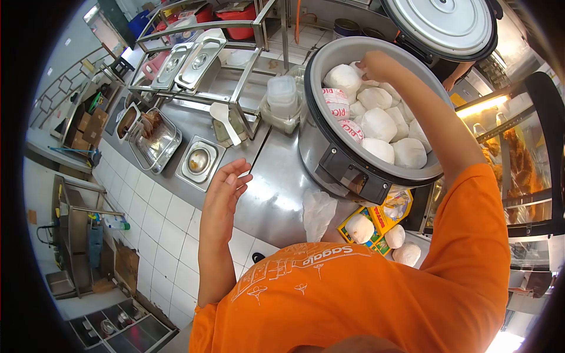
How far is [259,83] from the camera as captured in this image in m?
0.647

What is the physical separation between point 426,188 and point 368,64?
0.479 meters

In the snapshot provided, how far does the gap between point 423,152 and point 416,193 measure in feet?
0.990

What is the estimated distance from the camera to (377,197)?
261mm

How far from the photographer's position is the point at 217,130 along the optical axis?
54.3cm

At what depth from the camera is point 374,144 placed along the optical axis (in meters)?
0.333

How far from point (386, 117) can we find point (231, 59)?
683 mm

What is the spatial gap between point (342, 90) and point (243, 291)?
426 millimetres

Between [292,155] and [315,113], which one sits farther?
[292,155]

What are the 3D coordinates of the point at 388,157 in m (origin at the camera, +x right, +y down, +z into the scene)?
(0.171, -0.034, 0.319)

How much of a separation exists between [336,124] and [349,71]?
0.196 meters

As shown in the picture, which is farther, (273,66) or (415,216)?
(273,66)

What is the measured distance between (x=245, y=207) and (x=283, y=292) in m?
0.385

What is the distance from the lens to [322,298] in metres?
0.172

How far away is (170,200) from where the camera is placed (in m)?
1.369

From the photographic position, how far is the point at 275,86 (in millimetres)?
459

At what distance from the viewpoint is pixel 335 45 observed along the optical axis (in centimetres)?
30.6

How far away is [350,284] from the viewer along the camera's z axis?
0.177 m

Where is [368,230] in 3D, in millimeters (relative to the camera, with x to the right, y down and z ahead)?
(203, 166, 496)

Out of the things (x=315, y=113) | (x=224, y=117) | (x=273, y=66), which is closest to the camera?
(x=315, y=113)

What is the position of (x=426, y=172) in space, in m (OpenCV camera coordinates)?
(0.223, -0.004, 0.262)

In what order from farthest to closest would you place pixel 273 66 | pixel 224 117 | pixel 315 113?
pixel 273 66
pixel 224 117
pixel 315 113
